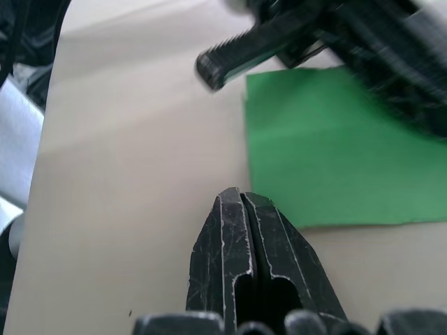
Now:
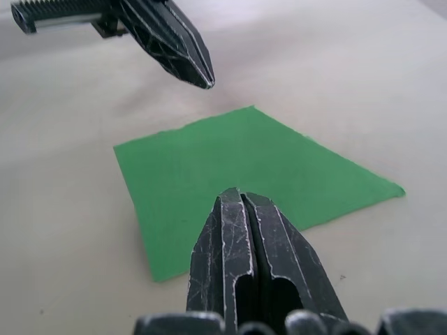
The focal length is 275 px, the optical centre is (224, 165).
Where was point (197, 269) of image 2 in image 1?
on the gripper
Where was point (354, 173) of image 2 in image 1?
out of view
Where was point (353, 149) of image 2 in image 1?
out of view
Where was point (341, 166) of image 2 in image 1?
out of view
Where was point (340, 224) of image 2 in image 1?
out of view
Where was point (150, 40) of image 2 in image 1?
moved
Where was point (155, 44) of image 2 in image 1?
moved
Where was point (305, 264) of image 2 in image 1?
on the gripper
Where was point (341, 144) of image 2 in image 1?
out of view
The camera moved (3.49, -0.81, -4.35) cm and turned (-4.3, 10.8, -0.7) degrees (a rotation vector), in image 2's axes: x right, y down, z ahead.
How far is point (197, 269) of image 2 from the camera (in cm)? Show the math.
Same point in image 1: it moves with the camera, so can't triangulate
Depth by eye ≈ 6.2 cm
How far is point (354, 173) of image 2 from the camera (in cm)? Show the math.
Same point in image 1: out of view, so can't triangulate
Depth by eye ≈ 16.9 cm
